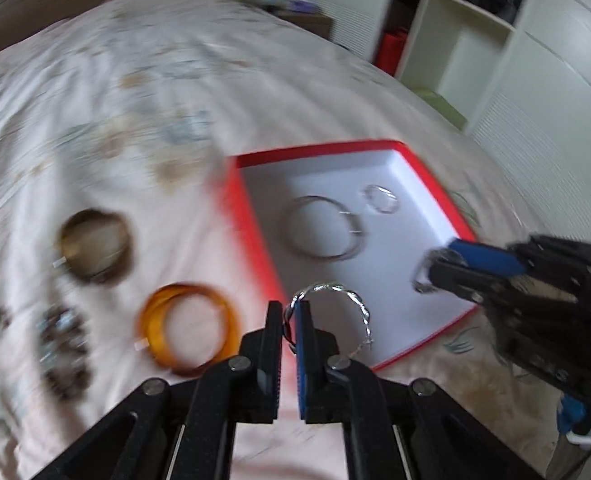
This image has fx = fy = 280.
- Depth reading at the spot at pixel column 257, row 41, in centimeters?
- 54.5cm
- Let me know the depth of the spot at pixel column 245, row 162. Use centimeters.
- 24.4cm
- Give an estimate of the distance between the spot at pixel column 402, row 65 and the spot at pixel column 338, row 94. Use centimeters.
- 124.6cm
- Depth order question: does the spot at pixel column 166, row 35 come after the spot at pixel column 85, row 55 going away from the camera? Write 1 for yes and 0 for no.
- 1
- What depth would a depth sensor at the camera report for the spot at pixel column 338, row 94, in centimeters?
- 39.2cm
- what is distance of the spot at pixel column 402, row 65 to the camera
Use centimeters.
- 124.4cm
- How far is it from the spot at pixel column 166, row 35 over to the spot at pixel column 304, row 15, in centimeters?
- 113.4cm
